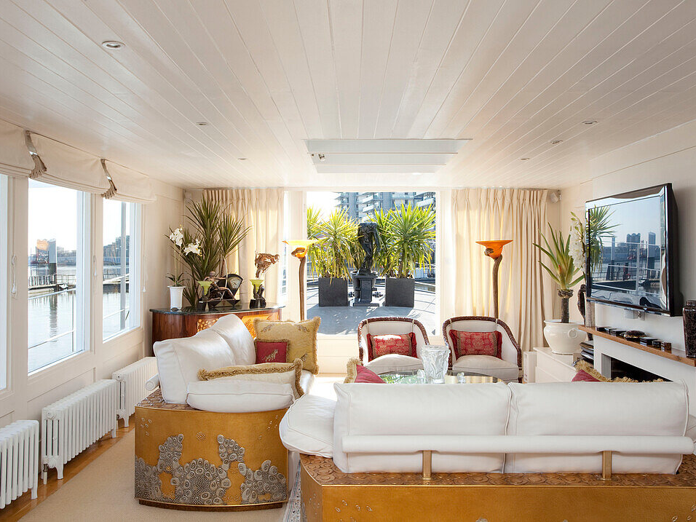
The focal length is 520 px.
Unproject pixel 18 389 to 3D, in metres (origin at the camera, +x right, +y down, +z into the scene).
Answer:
(-2.17, 0.85, 3.45)

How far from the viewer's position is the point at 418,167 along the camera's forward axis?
455 cm

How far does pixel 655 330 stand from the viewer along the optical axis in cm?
379

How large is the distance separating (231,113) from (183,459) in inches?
79.7

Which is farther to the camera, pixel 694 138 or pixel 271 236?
pixel 271 236

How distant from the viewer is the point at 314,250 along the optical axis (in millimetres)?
7707

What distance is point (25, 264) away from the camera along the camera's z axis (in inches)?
140

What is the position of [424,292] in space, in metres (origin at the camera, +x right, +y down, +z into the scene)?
(1.19, 0.48, 8.02)

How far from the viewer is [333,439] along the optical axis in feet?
7.01

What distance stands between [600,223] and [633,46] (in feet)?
8.50

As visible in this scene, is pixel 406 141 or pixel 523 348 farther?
pixel 523 348

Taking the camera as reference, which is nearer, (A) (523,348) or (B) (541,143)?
(B) (541,143)

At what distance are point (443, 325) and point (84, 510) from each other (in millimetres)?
3706

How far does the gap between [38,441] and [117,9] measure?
2.72m

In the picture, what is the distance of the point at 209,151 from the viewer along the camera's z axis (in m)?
4.23

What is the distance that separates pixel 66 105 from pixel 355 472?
2505mm

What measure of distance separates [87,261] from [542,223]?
5279 mm

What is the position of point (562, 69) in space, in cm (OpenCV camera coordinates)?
(98, -87, 237)

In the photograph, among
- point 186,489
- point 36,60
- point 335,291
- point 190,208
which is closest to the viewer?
point 36,60

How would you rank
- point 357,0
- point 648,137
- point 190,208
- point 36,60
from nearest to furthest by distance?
point 357,0 < point 36,60 < point 648,137 < point 190,208

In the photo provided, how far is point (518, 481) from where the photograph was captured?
78.4 inches

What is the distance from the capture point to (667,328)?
365 cm

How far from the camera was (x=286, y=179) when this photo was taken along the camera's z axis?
5.95 metres
